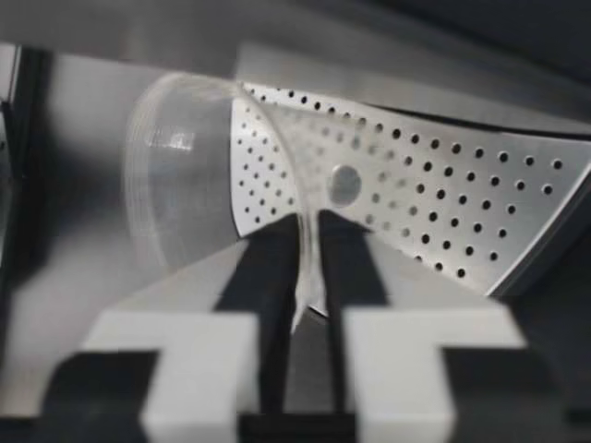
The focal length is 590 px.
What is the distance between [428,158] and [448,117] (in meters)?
0.016

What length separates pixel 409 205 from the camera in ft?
0.732

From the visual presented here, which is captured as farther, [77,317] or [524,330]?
[77,317]

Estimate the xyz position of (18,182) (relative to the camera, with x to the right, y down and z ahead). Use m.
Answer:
(-0.256, -0.045, 0.547)

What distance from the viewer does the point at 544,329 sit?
21.9cm

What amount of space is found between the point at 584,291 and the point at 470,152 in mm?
65

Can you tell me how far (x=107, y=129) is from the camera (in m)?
0.461

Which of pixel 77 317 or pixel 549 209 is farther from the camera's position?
pixel 77 317

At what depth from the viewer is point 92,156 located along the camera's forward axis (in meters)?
0.478

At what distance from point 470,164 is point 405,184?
0.088 feet

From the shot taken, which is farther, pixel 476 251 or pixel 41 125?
pixel 41 125

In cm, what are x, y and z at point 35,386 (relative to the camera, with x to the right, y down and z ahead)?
(-23.5, 14.3, 53.8)

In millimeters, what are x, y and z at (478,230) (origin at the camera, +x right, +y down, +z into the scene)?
(66, 0, 207)

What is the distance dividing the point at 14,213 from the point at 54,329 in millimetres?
126

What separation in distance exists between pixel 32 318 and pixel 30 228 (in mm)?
87

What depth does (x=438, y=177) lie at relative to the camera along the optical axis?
21.5 cm

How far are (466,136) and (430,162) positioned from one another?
0.017 metres

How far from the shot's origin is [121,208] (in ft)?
1.446

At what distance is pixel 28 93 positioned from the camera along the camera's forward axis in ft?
1.864

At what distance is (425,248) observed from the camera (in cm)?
21.8

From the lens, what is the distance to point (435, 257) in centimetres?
21.5
